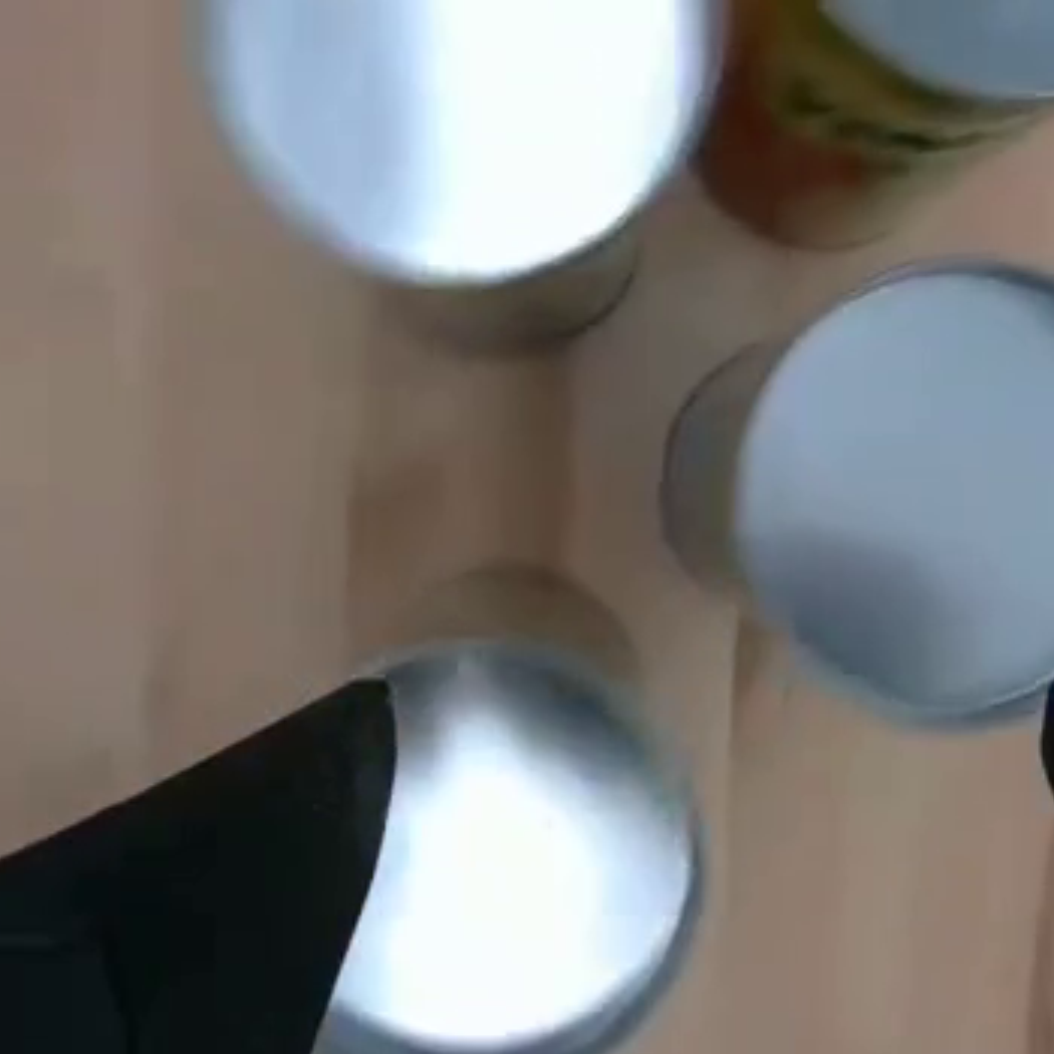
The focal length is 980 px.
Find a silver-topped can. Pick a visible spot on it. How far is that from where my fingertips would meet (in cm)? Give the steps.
Where the fingertips would meet: pixel (738, 716), depth: about 10.9 cm
Silver-topped can: pixel (459, 130), depth: about 12.8 cm
Forward = object depth - fingertip depth = 12.8 - 10.9 = 1.9 cm
Right of the fingertips: about -3.5 cm
Down from the fingertips: about -7.4 cm
Distance = sqrt(forward^2 + right^2 + down^2) = sqrt(1.9^2 + (-3.5)^2 + (-7.4)^2) = 8.4 cm
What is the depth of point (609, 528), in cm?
23.3
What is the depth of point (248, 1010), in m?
0.074
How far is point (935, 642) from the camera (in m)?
0.144
